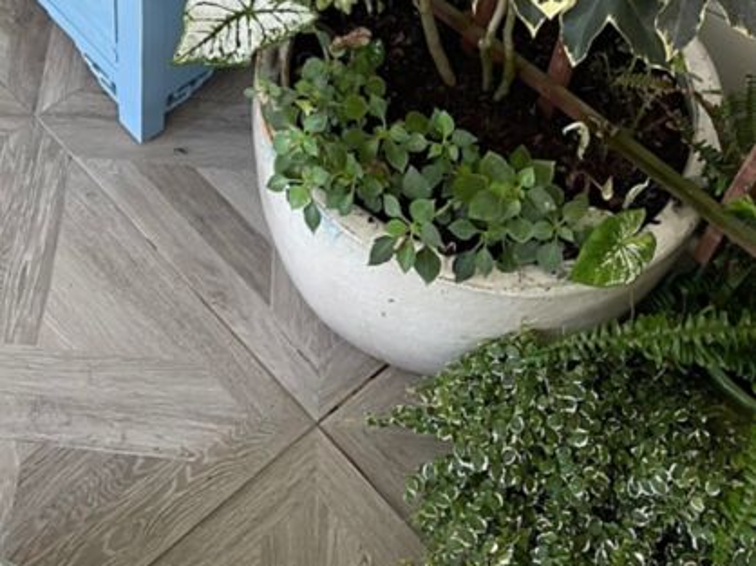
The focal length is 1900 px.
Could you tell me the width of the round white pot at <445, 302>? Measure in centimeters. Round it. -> 38 centimeters
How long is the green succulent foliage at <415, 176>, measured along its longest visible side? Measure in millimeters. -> 332 millimeters
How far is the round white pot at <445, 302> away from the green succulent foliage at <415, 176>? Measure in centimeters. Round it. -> 13 centimeters
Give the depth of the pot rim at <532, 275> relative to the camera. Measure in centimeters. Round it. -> 177 centimeters
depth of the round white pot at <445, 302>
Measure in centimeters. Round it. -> 181 centimeters
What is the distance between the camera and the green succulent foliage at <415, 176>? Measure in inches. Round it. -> 69 inches
